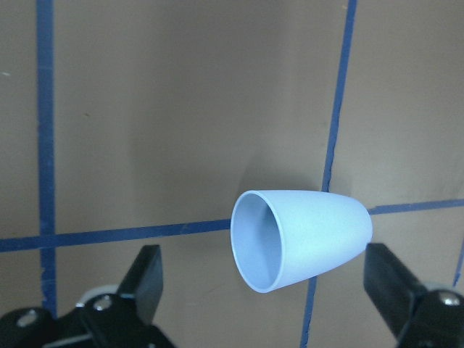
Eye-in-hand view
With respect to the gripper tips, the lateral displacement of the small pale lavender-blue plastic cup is 2.5 cm to the right.
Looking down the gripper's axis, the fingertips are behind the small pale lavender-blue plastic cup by 7.4 cm.
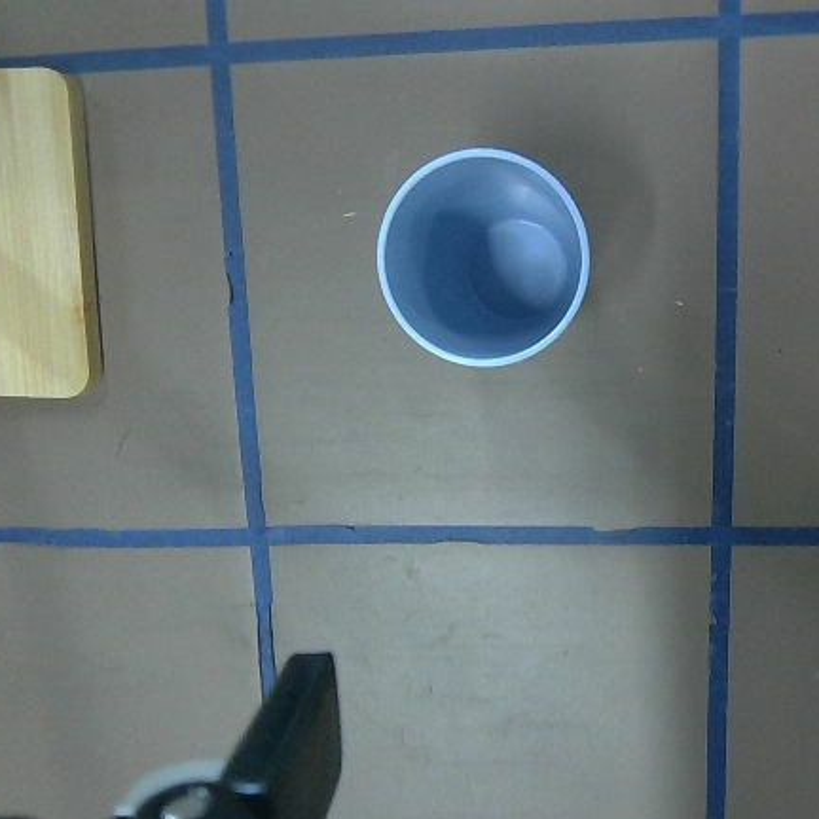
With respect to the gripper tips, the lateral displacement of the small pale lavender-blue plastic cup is 4.5 cm to the left.
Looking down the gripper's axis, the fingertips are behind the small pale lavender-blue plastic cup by 28.7 cm.
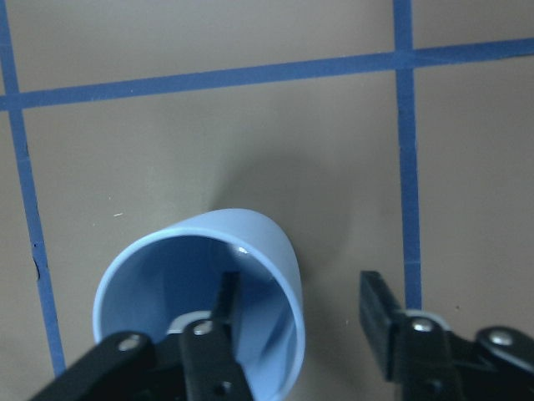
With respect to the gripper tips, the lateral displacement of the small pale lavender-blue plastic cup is 6.7 cm to the left.
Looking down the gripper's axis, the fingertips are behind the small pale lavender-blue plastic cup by 3.4 cm.
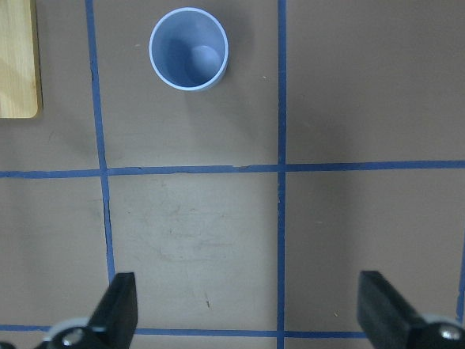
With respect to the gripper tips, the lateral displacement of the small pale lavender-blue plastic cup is 5.9 cm to the left.
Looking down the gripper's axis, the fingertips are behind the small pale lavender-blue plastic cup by 33.5 cm.
